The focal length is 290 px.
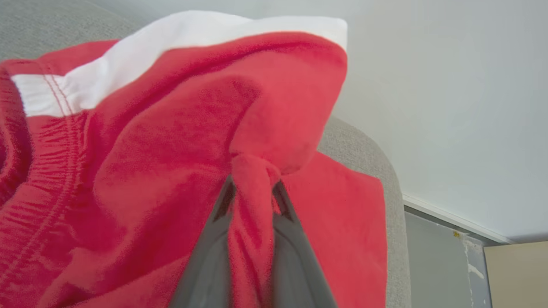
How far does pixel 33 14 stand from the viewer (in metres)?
0.192

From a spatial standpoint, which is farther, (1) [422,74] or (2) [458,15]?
(1) [422,74]

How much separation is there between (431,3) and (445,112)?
0.183m

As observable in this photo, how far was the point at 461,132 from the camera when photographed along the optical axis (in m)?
0.474

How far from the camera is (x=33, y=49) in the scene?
18.0 cm

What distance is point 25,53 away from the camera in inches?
6.93

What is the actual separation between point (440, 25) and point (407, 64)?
58 mm

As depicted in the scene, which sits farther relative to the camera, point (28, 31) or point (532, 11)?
point (532, 11)

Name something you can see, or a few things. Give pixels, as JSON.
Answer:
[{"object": "red garment", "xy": [153, 161]}]

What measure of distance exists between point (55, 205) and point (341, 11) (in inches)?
13.31

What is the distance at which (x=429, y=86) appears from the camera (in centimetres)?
41.1

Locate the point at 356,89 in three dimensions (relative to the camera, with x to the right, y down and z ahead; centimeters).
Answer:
(12.2, -9.5, 43.3)

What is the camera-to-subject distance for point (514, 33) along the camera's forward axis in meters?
0.333

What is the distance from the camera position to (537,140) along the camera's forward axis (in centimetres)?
46.7

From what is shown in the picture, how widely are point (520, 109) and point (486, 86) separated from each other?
0.075 m

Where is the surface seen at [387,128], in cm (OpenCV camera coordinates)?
(19.2, -4.3, 49.5)

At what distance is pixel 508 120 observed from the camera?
439 mm
